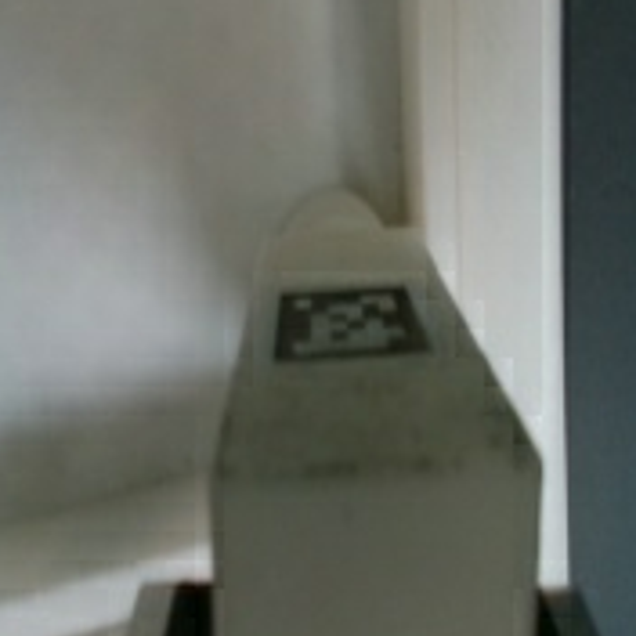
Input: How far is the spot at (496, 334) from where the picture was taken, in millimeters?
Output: roughly 117mm
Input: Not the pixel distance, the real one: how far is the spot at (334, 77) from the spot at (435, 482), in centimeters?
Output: roughly 8cm
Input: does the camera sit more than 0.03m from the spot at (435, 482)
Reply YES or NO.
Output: YES
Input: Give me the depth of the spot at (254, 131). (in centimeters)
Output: roughly 13cm
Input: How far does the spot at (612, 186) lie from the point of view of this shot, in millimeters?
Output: roughly 141mm
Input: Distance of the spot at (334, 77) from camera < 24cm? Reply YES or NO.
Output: YES
